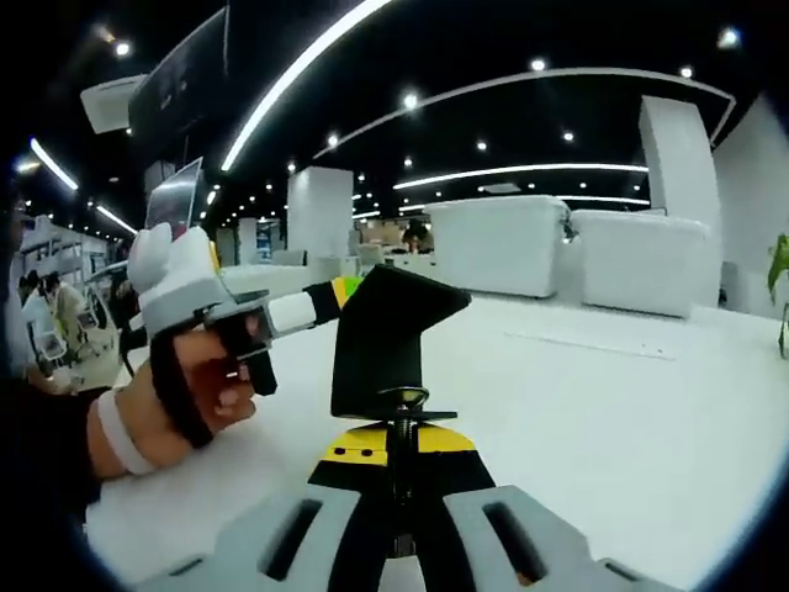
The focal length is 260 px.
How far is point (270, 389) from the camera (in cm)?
15.3
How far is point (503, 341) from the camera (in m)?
0.376
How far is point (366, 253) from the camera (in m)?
3.351
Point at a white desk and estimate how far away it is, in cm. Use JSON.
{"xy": [592, 407], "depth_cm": 18.3}
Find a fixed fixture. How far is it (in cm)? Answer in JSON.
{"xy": [376, 339], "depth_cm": 12.5}
